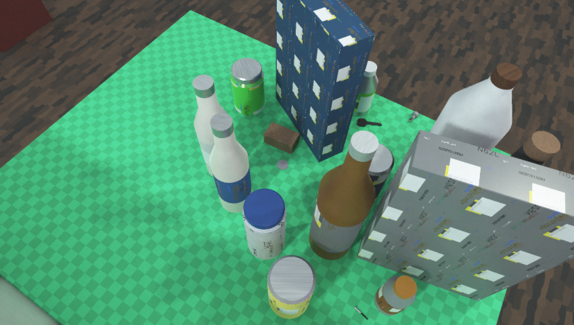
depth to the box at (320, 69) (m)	0.573
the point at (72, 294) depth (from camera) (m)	0.600
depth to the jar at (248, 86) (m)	0.721
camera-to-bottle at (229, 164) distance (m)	0.552
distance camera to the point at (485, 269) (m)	0.511
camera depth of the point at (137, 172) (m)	0.721
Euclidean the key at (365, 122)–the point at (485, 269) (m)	0.379
